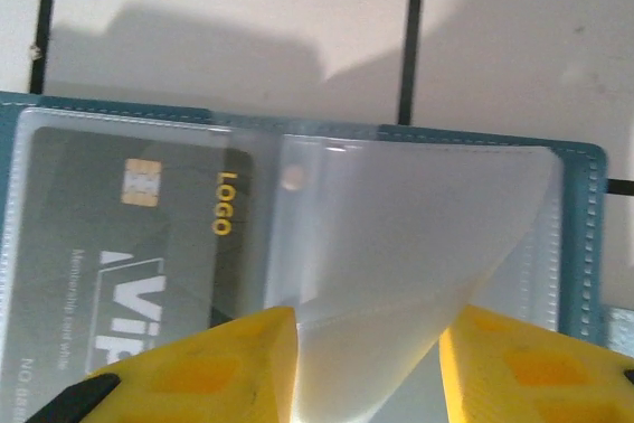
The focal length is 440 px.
Question: Relative to the gripper, how far over to the left or right is the dark credit card at (132, 223), in m?
Answer: 0.057 left

Question: Along the line the hand is pointing, how far ahead of the fingertips does the dark credit card at (132, 223) lie, in m?
Answer: 0.022

